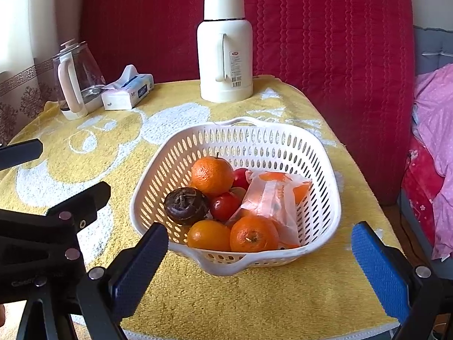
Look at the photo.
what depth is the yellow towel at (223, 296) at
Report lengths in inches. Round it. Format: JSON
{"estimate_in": 7}

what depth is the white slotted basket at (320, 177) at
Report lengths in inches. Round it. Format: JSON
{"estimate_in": 8}

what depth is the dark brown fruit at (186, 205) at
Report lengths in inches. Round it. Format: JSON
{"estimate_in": 7}

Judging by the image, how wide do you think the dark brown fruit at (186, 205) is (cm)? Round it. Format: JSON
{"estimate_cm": 4}

